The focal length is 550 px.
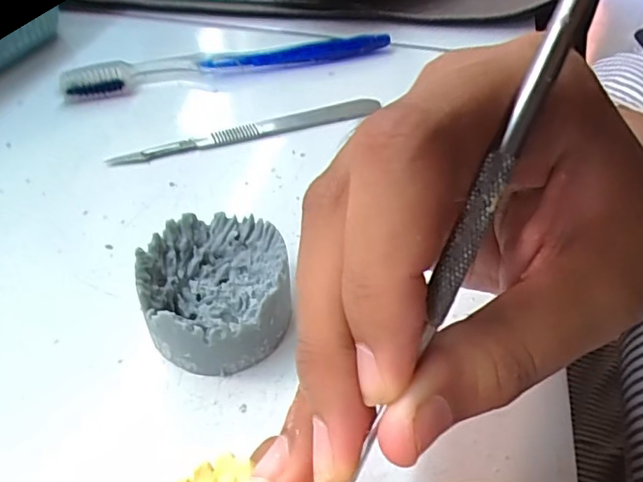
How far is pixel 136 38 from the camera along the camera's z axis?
392 millimetres

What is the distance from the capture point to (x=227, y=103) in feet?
1.066

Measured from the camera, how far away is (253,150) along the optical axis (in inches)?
10.70

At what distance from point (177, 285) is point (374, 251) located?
123 millimetres

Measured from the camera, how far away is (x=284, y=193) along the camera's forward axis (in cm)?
24.9

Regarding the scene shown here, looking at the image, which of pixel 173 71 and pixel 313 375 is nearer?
pixel 313 375

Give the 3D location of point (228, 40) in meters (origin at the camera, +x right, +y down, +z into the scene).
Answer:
(-0.064, -0.138, 0.379)

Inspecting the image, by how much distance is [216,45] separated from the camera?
1.266ft

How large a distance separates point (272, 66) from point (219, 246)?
0.528ft

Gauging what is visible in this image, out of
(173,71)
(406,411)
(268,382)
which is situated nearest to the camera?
(406,411)

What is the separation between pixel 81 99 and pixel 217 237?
0.149 metres

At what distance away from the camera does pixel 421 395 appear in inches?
3.55

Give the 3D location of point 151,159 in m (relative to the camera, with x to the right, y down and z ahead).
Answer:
(-0.081, -0.039, 0.262)

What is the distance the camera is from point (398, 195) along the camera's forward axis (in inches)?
3.28

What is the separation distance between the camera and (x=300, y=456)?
0.100 meters

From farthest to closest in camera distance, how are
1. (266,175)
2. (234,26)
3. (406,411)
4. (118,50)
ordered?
(118,50), (234,26), (266,175), (406,411)

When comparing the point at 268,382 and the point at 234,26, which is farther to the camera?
the point at 234,26

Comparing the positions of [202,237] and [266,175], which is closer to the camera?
[202,237]

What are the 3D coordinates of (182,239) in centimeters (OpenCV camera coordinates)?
(-5.0, 0.0, 19.7)

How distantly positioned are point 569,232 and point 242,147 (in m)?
0.187

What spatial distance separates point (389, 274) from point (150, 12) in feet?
1.160

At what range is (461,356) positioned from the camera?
95 millimetres

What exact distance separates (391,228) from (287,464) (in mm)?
48
